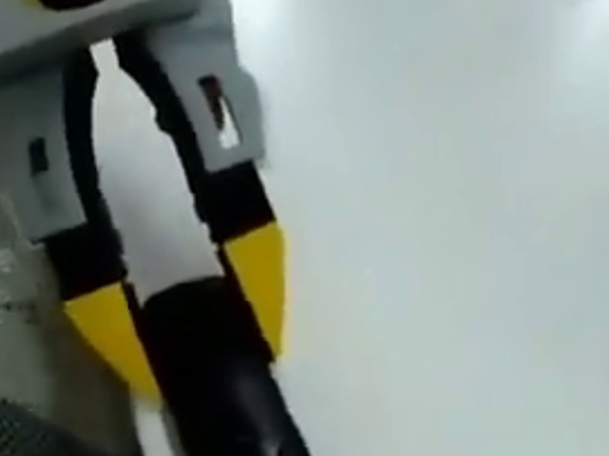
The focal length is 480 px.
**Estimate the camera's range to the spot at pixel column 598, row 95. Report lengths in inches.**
Close to 14.1 in.

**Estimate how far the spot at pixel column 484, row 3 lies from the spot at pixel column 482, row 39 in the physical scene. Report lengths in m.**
Somewhere around 0.161 m.

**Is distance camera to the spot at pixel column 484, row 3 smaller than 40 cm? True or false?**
False.

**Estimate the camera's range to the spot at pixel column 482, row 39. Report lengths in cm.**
Estimated at 42.2 cm.

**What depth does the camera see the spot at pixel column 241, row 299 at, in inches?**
The camera is 6.4 in from the spot at pixel column 241, row 299.

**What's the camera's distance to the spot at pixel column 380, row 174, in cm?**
It's roughly 25.3 cm from the lens.

